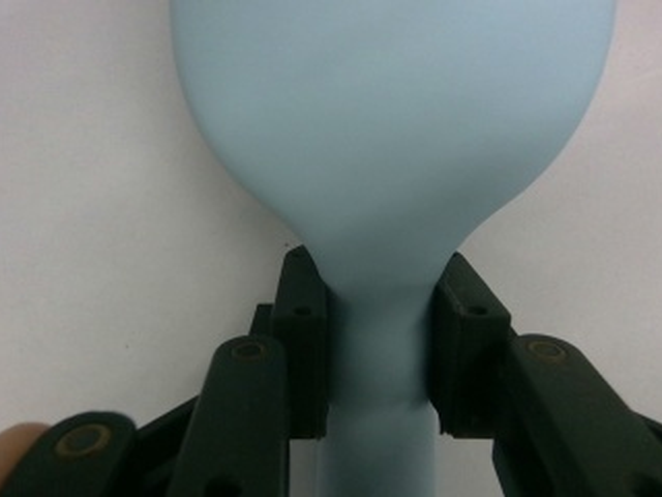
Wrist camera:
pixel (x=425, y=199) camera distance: 6.9 cm
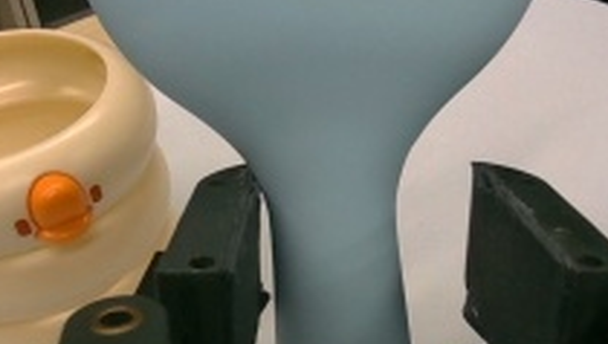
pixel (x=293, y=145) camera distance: 8.2 cm
